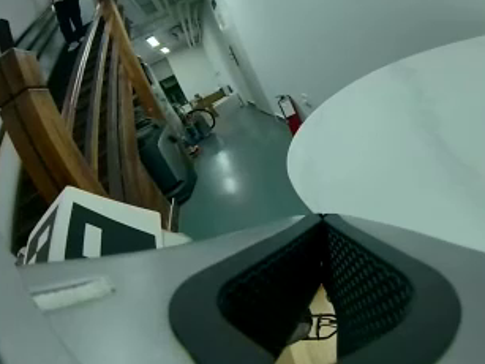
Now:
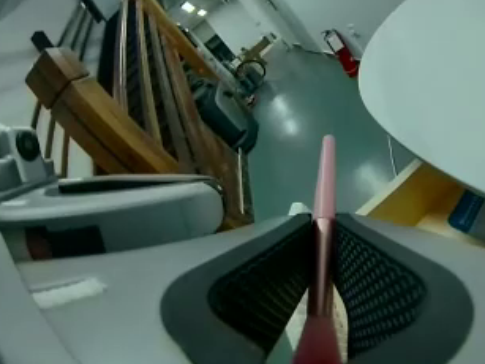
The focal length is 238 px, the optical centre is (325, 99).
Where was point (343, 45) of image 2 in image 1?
[295, 112]
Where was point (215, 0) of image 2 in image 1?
[181, 42]
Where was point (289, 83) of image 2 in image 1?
[237, 139]
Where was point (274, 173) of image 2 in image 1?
[204, 229]
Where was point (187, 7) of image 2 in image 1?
[152, 41]
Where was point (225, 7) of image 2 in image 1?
[188, 50]
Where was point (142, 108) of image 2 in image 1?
[86, 133]
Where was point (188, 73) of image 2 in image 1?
[137, 109]
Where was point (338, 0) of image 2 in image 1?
[296, 71]
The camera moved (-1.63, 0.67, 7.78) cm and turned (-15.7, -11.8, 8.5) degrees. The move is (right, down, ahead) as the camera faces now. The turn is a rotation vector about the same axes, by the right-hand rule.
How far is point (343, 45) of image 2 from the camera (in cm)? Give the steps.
In image 1: (295, 112)
Lens distortion: small
Without the rotation = (295, 112) rotated by (15.7, 11.8, -8.5) degrees = (342, 47)
Disparity in y = 47 - 45 = 2 px, too small to triangulate
Depth by eye ≈ 196.6 cm
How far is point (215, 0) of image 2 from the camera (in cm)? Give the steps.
In image 1: (181, 42)
Lens distortion: too large to triangulate
Depth by eye ≈ 402.6 cm
